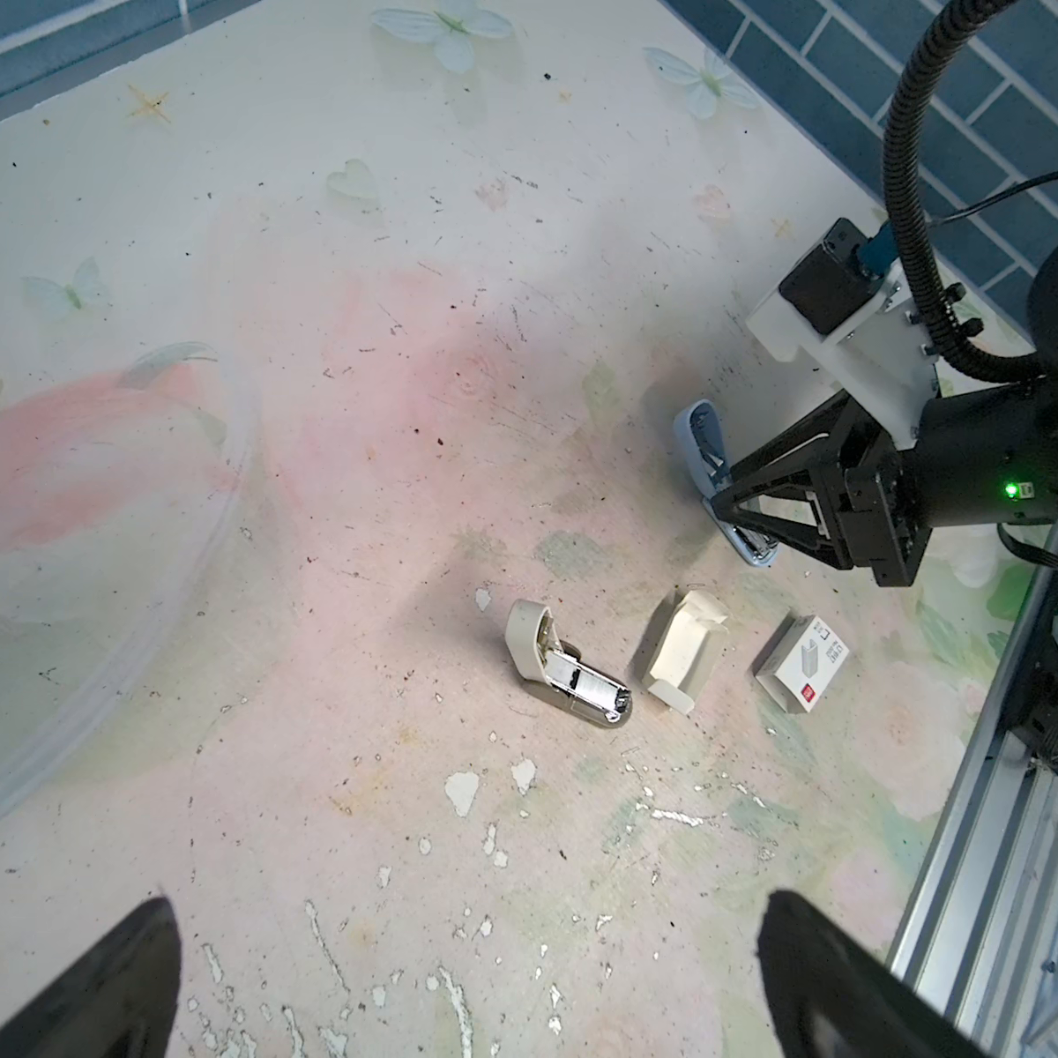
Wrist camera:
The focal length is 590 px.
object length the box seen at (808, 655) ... 5.7 centimetres
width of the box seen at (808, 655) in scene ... 3.9 centimetres
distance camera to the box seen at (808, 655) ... 37.1 centimetres
